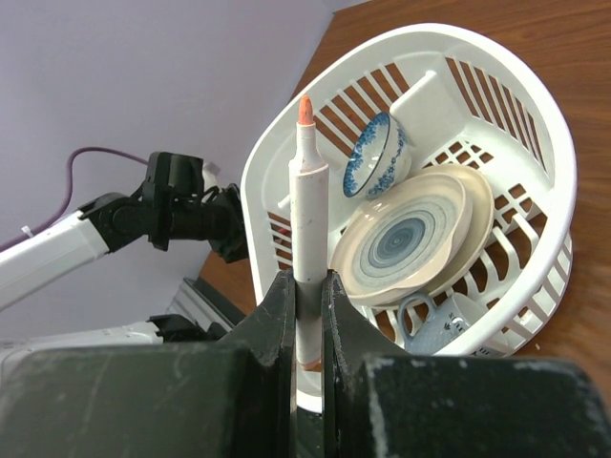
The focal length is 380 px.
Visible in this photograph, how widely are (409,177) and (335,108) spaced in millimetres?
145

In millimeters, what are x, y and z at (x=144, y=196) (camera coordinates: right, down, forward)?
(-223, -51, 495)

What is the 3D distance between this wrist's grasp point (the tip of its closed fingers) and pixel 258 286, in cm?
27.5

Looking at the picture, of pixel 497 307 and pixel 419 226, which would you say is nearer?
pixel 497 307

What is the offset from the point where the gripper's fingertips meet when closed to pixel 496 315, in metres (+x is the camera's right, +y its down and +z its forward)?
(0.118, 0.033, 0.088)

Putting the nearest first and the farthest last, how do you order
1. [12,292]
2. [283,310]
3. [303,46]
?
[283,310] < [12,292] < [303,46]

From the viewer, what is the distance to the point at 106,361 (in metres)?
0.034

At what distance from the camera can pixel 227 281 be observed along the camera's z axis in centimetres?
75.7

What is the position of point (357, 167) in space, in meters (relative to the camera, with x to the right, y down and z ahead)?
(0.064, -0.097, 0.539)

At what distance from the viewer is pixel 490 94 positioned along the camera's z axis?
41.2 centimetres

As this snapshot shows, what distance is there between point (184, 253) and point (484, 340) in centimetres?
73.1

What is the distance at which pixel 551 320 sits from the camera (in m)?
0.356

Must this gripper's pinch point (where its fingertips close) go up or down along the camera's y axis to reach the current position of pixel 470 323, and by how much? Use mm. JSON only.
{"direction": "down", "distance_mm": 62}

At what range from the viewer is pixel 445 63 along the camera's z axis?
41.6 centimetres

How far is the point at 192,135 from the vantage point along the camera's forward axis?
0.790m

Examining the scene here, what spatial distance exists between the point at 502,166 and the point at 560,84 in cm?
12.0

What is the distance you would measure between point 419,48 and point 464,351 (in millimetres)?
340

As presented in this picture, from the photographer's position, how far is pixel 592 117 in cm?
40.1

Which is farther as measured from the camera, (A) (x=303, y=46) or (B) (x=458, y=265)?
(A) (x=303, y=46)

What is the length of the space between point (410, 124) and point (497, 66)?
0.161 meters

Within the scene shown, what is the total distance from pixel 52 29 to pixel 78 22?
4.2cm

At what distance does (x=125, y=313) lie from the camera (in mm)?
804

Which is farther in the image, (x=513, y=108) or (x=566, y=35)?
(x=566, y=35)

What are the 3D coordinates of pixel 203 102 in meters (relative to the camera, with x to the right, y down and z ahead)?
(-0.230, -0.279, 0.788)

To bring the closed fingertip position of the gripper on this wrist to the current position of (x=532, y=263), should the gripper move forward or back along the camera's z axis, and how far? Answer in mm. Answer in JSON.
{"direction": "forward", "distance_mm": 86}

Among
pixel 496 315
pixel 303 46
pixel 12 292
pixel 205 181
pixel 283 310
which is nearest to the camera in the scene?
pixel 283 310

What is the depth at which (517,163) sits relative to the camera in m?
0.427
